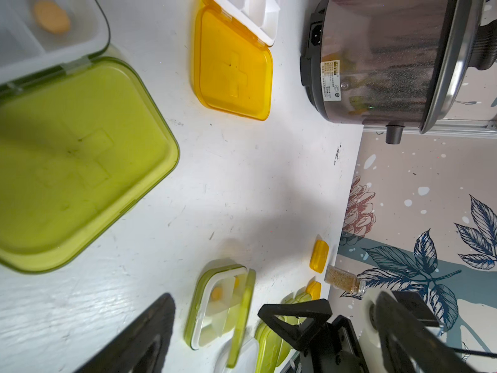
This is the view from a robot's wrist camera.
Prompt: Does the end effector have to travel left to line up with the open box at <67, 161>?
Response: yes

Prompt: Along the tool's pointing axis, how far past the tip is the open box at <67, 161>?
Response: Around 0.040 m to go.

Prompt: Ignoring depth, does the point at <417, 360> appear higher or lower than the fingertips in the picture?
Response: The point at <417, 360> is lower in the picture.

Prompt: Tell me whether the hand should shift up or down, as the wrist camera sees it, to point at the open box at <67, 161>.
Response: I'd say up.

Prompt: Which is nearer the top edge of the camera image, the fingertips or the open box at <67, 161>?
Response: The open box at <67, 161> is closer to the top edge than the fingertips.

